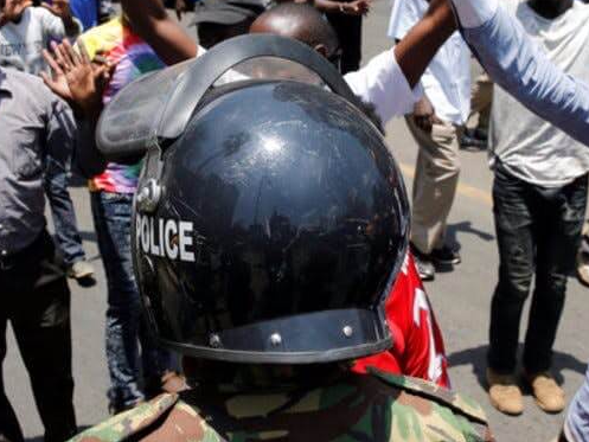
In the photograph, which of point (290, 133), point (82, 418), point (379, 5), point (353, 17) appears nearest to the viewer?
point (290, 133)

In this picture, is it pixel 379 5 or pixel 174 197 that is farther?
pixel 379 5

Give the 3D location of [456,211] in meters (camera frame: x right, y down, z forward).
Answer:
(1.10, -0.07, 6.38)

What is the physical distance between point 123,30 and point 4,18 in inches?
63.6

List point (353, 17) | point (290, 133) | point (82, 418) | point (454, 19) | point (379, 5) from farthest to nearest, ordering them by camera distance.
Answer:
point (379, 5), point (353, 17), point (82, 418), point (454, 19), point (290, 133)

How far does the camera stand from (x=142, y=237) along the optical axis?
4.38 feet

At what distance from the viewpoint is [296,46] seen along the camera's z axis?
146 centimetres

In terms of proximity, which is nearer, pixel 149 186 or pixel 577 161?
pixel 149 186

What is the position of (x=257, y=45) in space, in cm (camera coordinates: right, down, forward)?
(-6, -27, 141)

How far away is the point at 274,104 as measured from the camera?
1.28 meters

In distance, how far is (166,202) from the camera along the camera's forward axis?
1276mm

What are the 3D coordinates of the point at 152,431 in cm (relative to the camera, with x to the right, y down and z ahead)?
(-19, 28, 127)

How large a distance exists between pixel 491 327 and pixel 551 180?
0.76 meters

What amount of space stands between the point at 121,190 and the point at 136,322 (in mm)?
584

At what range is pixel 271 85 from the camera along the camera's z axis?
1320mm

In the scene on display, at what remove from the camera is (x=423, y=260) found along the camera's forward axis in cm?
548

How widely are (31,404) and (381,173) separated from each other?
3.41 meters

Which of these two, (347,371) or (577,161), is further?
(577,161)

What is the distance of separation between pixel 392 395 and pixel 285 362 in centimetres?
23

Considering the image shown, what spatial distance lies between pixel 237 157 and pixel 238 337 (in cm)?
24

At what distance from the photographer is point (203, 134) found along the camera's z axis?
127 cm

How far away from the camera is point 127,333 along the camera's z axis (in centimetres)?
380

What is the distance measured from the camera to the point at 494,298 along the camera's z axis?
164 inches
